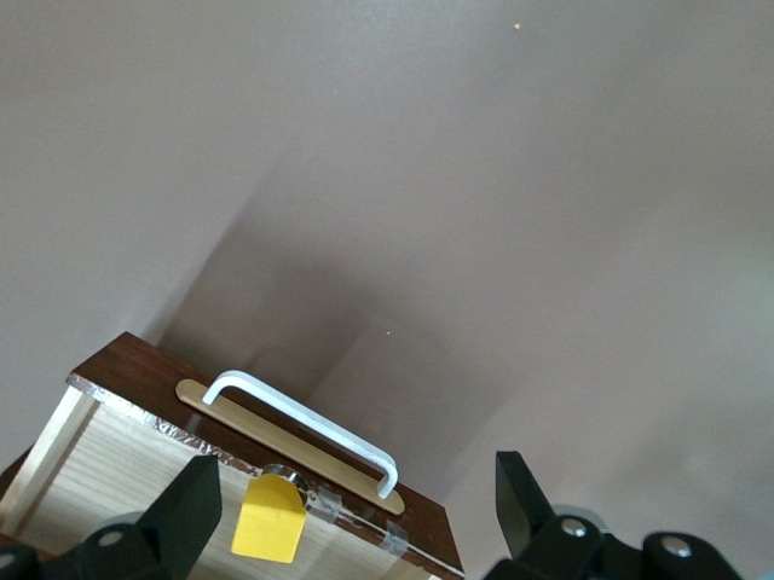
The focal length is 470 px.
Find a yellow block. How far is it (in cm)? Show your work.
Pixel: (272, 516)
Edge pixels: (241, 510), (302, 526)
Size in the image = sqrt((302 - 241)^2 + (526 - 510)^2) = 63 px
Actual size ≈ 4.9 cm
Distance from the camera = focal length * actual size / size in the image = 470 * 4.9 / 63 = 36.6 cm
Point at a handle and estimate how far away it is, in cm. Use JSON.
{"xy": [237, 380], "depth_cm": 34.3}
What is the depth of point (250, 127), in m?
0.426
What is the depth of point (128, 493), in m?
0.394
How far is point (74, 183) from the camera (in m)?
0.432
